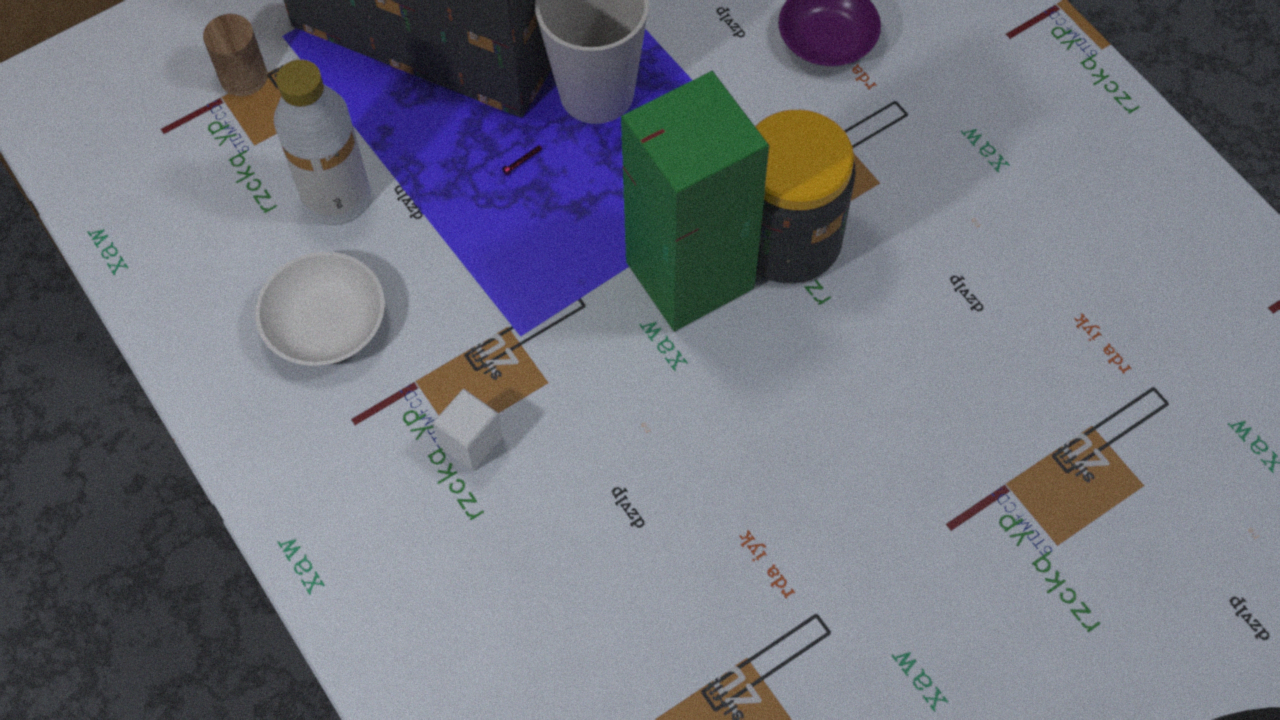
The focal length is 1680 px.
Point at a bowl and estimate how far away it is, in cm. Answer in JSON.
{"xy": [319, 308], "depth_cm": 122.4}
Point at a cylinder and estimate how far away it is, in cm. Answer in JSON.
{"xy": [235, 54], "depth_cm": 126.7}
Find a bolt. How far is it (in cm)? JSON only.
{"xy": [521, 160], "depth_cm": 127.7}
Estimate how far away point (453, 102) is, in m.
1.308
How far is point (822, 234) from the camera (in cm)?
117.3
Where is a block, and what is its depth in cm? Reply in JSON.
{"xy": [468, 429], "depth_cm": 113.7}
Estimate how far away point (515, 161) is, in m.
1.277
